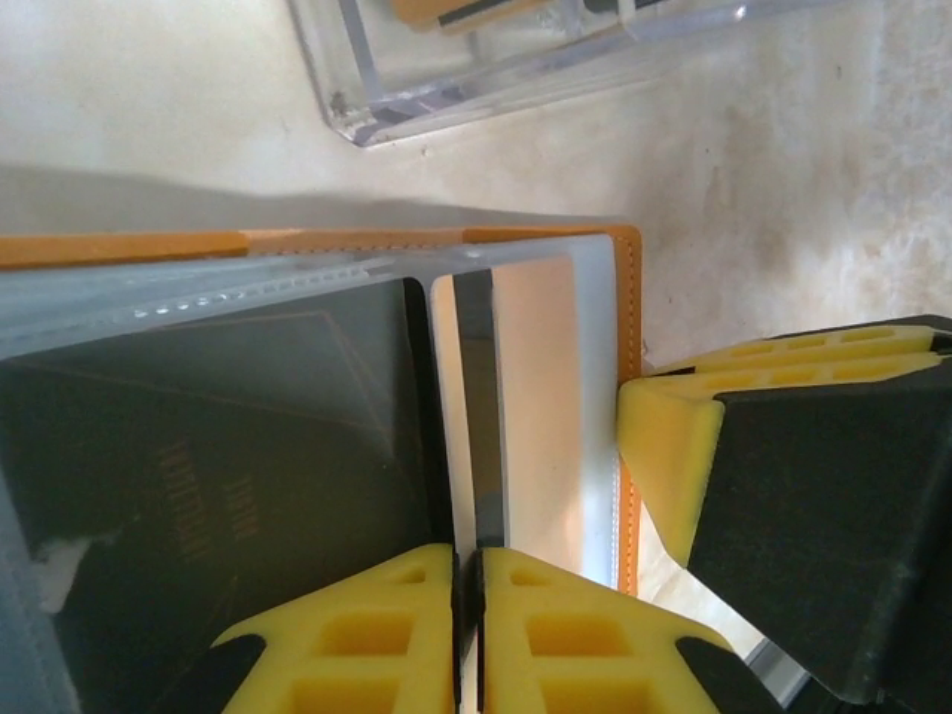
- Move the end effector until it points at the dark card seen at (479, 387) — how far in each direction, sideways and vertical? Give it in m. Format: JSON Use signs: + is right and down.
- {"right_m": 0.001, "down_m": -0.025}
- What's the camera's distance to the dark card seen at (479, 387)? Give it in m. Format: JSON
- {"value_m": 0.098}
